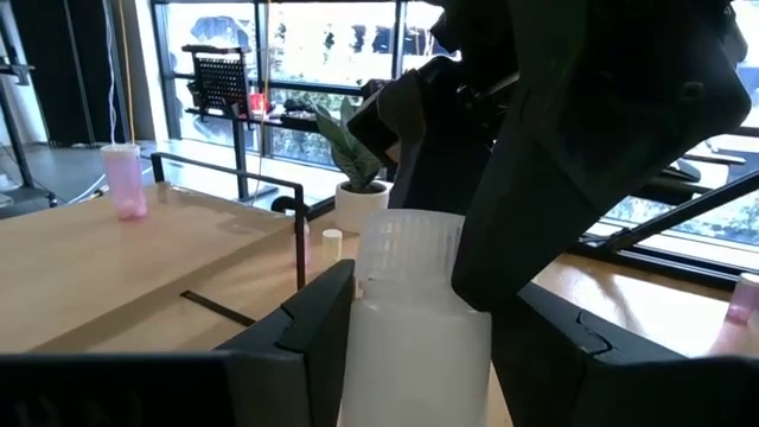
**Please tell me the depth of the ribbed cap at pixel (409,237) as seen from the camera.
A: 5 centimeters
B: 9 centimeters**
B

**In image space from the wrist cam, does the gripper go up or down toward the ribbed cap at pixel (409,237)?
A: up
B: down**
A

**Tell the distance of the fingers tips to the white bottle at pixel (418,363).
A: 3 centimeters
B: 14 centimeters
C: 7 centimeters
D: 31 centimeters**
A

